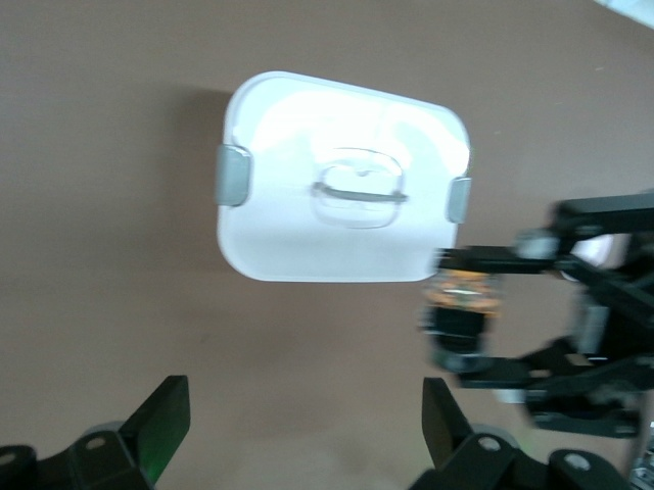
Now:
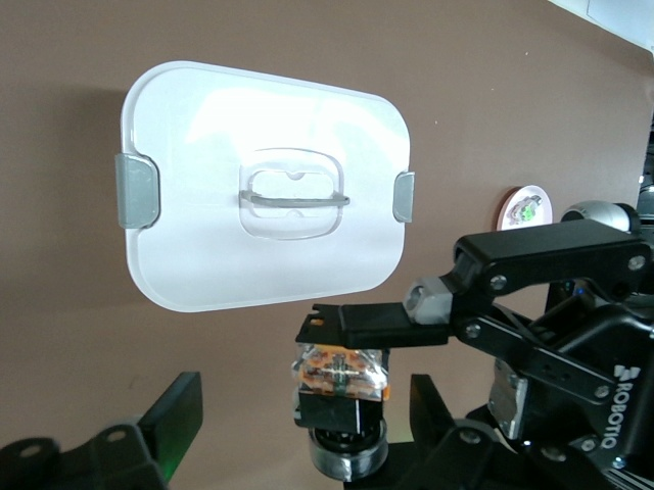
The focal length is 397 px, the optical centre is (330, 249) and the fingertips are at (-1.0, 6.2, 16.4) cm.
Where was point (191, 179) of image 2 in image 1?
[276, 169]
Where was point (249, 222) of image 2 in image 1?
[318, 209]
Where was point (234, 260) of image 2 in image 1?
[304, 241]
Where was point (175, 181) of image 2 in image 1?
[264, 169]
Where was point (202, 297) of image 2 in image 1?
[276, 269]
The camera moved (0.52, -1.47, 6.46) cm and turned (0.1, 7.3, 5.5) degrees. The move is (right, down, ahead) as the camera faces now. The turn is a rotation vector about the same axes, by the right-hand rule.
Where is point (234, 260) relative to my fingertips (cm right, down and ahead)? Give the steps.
Match in image 1: (304, 241)
Lens distortion: small
Corrected for the turn = (304, 241) rotated by (-0.1, -7.3, -5.5) degrees = (252, 247)
Shift in x = 252 − 234 = 18 px
Pixels from centre = 252 − 330 = -78 px
Depth = (focal length × move right − pixels from centre × move ahead) ÷ shift = (397 × 0.52 − (-78) × 6.46) ÷ 18 = (206.44 − (-503.88)) ÷ 18 = 710.32 ÷ 18 = 39.5 cm
Right of the camera = (x − centre x) × depth ÷ focal length = (234 − 330) × 39.5 ÷ 397 = -9.6 cm
Down from the camera = (y − centre y) × depth ÷ focal length = (260 − 249) × 39.5 ÷ 397 = 1.1 cm
Offset = (right, down, depth) − fingertips = (-9.6, 1.1, 39.5) − (-1.0, 6.2, 16.4) = (-8.6, -5.1, 23.1) cm
Between the fingers? no
